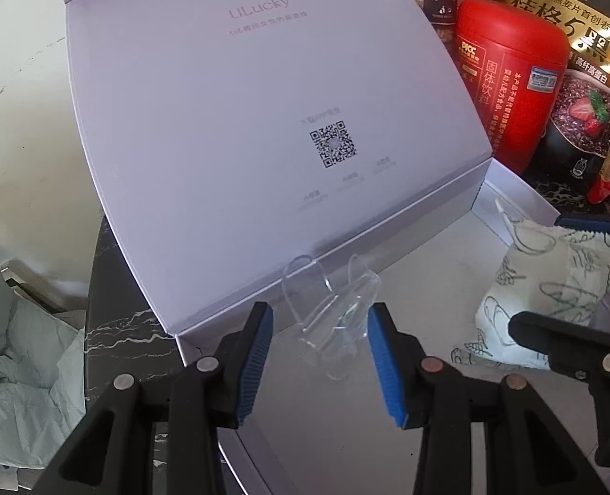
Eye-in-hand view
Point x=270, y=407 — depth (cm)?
15.0 cm

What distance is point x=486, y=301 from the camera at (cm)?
12.3 cm

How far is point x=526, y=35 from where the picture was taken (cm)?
11.0 cm

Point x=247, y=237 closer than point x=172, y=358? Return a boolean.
true

